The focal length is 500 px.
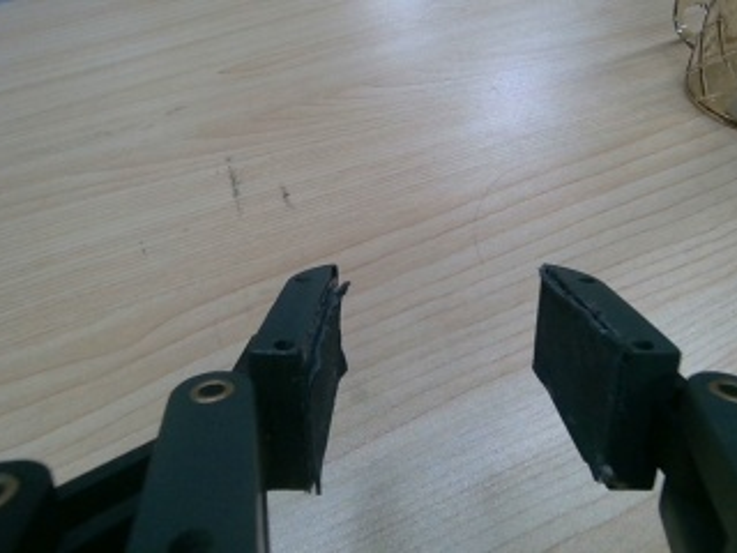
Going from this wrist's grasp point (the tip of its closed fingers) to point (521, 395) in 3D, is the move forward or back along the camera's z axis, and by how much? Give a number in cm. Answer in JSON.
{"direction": "forward", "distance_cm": 4.4}

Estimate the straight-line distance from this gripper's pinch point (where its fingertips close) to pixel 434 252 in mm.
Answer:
86

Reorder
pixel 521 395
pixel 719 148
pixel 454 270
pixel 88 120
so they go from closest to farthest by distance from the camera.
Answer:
pixel 521 395 → pixel 454 270 → pixel 719 148 → pixel 88 120

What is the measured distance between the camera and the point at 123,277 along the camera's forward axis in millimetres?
206

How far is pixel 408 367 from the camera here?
0.167m

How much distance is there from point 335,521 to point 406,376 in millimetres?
49

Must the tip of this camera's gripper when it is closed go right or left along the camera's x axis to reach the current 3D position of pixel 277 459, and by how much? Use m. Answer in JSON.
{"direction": "left", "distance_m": 0.028}

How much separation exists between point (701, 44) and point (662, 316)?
0.143m

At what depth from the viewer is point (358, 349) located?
17.3 cm

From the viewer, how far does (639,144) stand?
0.725ft

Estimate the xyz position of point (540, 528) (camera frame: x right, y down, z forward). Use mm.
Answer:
(47, 69, 133)

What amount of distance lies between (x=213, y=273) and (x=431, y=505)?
12.1 cm

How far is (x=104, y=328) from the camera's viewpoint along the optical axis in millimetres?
191

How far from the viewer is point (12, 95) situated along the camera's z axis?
301 millimetres

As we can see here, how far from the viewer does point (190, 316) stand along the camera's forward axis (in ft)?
0.624

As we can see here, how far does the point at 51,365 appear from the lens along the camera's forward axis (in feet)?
0.604

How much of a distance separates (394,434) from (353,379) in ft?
0.077

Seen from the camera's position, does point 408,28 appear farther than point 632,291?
Yes

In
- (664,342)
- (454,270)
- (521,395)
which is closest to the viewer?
(664,342)

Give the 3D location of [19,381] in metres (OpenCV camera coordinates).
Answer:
(-0.124, 0.037, 0.181)

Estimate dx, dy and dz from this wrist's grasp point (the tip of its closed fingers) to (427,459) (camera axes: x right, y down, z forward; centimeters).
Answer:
(0.4, 4.7, 3.5)

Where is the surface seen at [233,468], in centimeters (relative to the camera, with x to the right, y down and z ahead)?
(-1.5, 2.2, 5.7)

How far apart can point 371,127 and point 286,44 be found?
0.334 feet

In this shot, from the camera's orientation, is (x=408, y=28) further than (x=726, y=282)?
Yes

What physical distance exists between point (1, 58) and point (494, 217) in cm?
33.6

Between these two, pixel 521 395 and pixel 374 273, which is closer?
pixel 521 395

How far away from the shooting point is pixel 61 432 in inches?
6.60
